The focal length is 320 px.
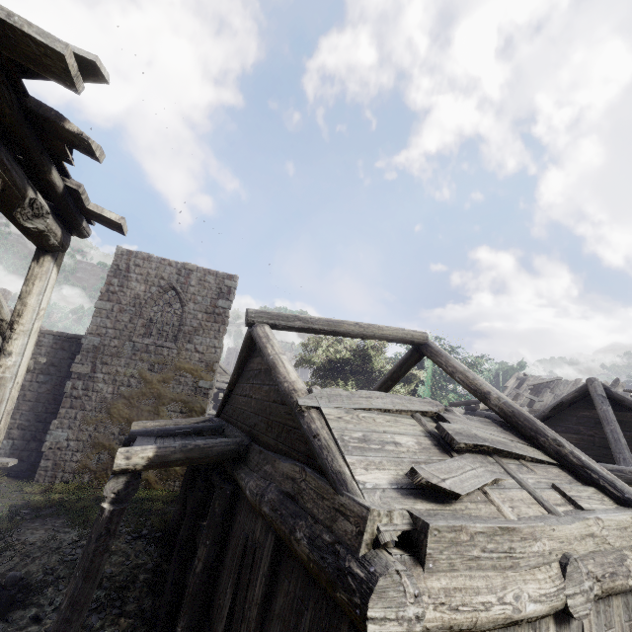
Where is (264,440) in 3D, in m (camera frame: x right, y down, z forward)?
(-0.97, 2.33, 5.89)

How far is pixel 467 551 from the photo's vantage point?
3.01m

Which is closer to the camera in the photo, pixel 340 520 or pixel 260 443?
pixel 340 520

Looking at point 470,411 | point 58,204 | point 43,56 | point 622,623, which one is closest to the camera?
point 43,56

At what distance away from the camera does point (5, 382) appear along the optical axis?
516 centimetres

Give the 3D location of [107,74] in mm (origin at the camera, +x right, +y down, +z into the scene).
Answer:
(-2395, -2768, 3623)

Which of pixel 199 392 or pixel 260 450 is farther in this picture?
pixel 199 392

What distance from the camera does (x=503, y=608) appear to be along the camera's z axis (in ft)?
9.52

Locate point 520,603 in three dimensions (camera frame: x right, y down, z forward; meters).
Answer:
(1.95, 2.74, 3.01)

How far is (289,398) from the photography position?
191 inches

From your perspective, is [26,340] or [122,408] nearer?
[26,340]

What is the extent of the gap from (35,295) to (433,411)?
7.19 m

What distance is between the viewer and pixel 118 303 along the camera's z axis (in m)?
15.3

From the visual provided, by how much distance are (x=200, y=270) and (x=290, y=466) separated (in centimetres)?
1440

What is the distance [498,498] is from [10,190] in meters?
7.36

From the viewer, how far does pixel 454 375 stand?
7750 mm

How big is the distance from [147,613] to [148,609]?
0.11 m

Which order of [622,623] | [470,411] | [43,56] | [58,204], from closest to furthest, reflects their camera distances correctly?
[43,56] < [622,623] < [58,204] < [470,411]

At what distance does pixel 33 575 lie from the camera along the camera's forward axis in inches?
313

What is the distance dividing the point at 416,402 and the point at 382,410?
2.94ft

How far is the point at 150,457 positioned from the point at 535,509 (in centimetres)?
614

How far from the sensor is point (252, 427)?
22.0ft

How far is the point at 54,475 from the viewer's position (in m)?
13.1
